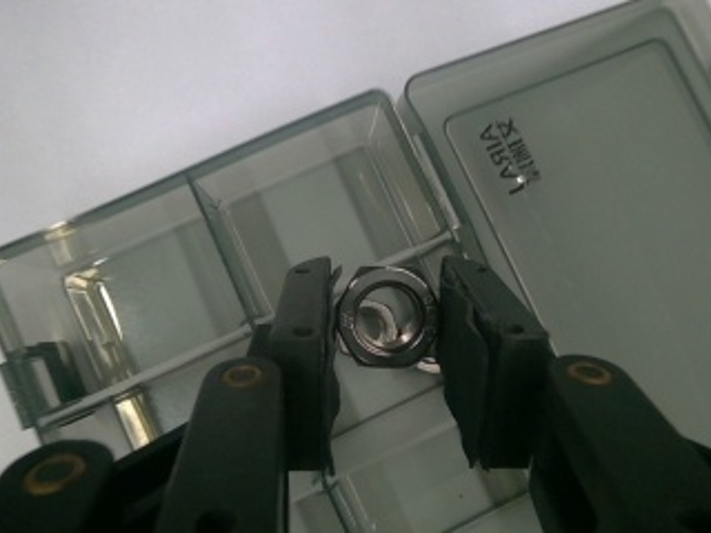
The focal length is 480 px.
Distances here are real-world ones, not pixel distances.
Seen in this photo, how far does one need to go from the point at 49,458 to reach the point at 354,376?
12.6 centimetres

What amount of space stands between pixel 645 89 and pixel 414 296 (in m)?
0.161

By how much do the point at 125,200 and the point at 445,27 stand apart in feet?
0.454

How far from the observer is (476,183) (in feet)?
0.555

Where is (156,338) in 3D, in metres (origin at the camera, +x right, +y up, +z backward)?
(-0.072, -0.026, -0.172)

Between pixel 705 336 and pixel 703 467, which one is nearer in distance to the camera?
pixel 703 467

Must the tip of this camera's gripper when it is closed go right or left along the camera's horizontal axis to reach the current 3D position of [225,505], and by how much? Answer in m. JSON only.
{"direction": "left", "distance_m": 0.019}

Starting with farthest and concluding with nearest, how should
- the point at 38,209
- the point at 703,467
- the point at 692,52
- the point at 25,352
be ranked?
1. the point at 692,52
2. the point at 38,209
3. the point at 25,352
4. the point at 703,467

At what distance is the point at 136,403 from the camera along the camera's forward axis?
0.556ft

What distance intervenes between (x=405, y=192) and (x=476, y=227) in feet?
0.099

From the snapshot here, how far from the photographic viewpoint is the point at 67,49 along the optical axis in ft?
0.586

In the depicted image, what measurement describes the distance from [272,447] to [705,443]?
0.197 m

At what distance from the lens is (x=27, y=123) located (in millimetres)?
175

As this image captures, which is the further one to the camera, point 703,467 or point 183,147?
point 183,147

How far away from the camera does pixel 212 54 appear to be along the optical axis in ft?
0.601

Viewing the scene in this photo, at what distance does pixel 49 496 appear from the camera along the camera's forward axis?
51 millimetres

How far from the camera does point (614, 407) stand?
0.210ft

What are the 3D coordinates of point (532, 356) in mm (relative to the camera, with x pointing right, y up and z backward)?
(27, -14, -76)

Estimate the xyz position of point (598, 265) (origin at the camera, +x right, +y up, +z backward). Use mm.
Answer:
(93, 0, -186)

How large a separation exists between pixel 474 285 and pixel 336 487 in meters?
0.112

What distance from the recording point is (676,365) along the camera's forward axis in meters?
0.186

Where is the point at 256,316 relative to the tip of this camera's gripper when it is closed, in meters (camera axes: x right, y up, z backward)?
(-0.042, -0.009, -0.060)

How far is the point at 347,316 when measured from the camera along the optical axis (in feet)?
0.308

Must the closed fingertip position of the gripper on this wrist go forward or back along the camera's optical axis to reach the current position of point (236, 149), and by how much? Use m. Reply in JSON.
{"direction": "forward", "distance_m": 0.028}

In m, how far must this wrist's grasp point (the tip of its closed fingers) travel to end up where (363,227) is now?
0.073

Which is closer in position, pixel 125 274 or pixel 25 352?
pixel 25 352

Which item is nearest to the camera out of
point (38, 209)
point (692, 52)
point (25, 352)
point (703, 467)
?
point (703, 467)
